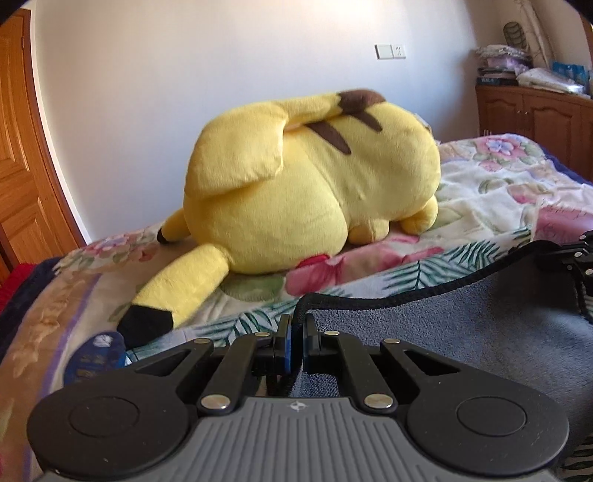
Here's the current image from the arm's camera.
Of the point at x=138, y=193 and the point at x=207, y=304, the camera is farther from the point at x=138, y=193.
Of the point at x=519, y=337 and the point at x=250, y=78, the camera is farther from the point at x=250, y=78.
Of the point at x=403, y=219 and the point at x=358, y=48, the camera is farther from the point at x=358, y=48.
A straight line from the point at x=235, y=57 to the point at x=207, y=304 would be 121cm long.
The camera's distance to the point at x=235, y=57 comes out to 100cm.
